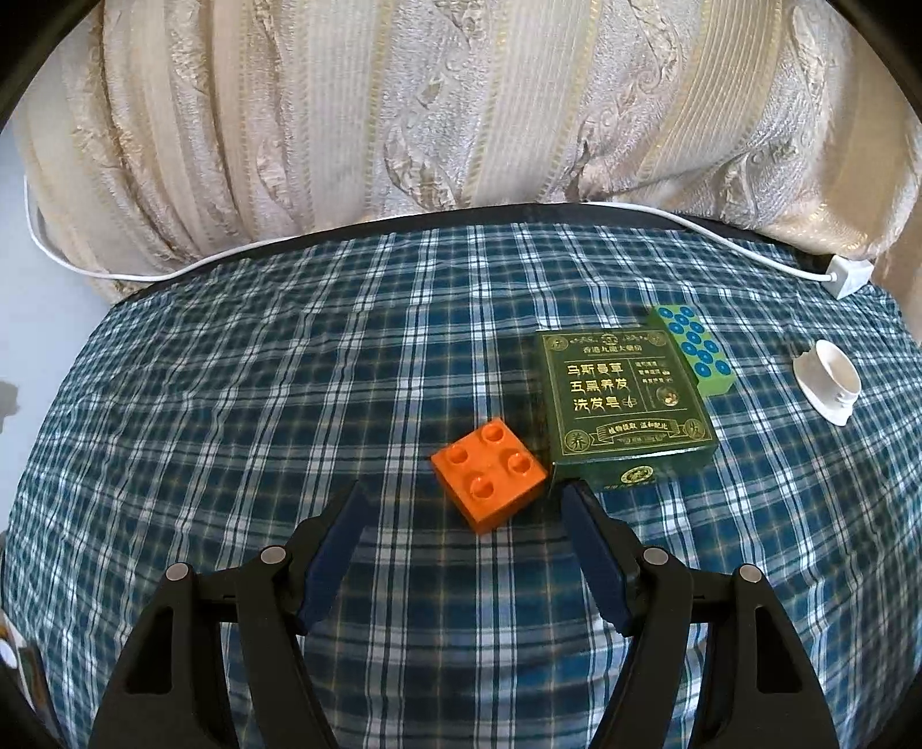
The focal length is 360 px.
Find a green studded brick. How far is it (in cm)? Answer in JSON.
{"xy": [706, 357], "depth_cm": 15.6}
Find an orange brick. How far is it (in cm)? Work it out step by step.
Pixel: (488, 472)
Edge pixels: (453, 499), (525, 447)
Size in the image = sqrt((525 - 453)^2 + (499 - 447)^2) = 89 px
Physical size: about 3.2 cm
Depth = focal length * physical size / size in the image = 360 * 3.2 / 89 = 12.9 cm
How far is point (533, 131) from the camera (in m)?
0.24
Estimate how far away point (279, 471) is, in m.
0.15
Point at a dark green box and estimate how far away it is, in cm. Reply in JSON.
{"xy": [626, 414], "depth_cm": 11.8}
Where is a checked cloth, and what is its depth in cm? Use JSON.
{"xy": [225, 398], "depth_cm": 18.1}
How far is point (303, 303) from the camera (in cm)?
23.3
